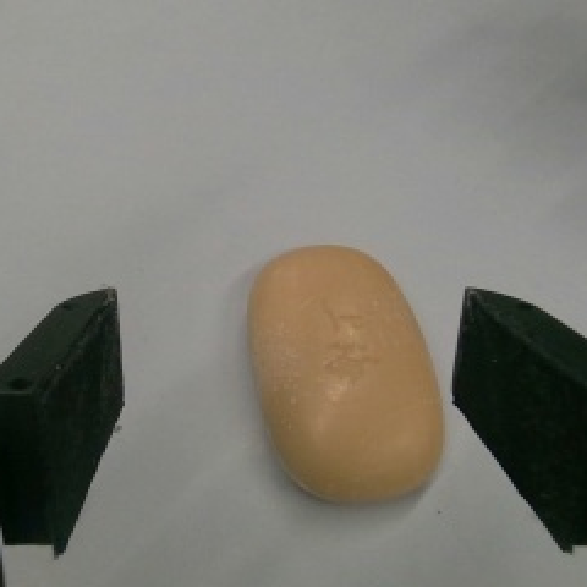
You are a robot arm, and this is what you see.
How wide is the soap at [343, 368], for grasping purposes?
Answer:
~5.6 centimeters
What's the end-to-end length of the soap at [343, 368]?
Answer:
~9.0 centimeters
